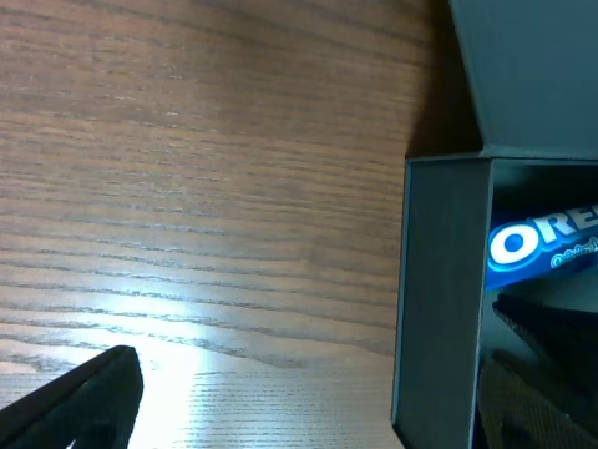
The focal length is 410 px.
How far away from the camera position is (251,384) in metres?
0.254

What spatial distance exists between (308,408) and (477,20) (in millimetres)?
244

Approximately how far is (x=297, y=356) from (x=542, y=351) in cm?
13.9

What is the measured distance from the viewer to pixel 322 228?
0.248 meters

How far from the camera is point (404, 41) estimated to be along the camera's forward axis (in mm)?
240

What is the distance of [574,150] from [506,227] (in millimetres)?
58

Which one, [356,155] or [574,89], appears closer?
[574,89]

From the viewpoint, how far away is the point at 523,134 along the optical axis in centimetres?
17.4

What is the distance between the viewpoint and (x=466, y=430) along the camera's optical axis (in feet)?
0.625

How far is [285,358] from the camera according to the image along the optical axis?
0.838ft

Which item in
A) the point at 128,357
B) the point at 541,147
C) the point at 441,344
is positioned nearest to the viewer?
the point at 128,357

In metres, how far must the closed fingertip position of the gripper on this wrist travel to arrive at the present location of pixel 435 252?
0.146

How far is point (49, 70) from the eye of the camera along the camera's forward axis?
21.1cm

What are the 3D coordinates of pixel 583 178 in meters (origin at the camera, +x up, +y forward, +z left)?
(0.029, 0.255, -0.184)

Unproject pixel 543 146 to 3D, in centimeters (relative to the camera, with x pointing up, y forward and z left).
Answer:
(3.4, 17.3, -10.7)

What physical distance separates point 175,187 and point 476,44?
0.564 feet

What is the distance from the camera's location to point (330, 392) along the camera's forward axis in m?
0.264

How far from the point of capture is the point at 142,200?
22.8cm

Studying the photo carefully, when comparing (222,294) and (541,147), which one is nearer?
(541,147)

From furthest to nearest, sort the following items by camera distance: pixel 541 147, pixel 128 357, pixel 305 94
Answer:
pixel 305 94 → pixel 541 147 → pixel 128 357

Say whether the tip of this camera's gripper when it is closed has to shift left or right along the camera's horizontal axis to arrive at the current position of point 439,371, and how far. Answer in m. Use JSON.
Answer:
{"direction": "right", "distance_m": 0.075}

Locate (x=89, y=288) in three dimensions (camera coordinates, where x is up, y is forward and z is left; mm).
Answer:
(-36, 230, 119)

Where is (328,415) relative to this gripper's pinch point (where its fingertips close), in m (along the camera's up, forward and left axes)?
(-0.093, 0.171, -0.019)

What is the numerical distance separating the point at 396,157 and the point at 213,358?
0.167 metres

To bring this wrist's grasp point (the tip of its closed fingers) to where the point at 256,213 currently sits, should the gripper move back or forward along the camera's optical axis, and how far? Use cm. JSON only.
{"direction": "forward", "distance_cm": 14.4}

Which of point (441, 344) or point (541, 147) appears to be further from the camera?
point (441, 344)

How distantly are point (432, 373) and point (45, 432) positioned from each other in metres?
0.202
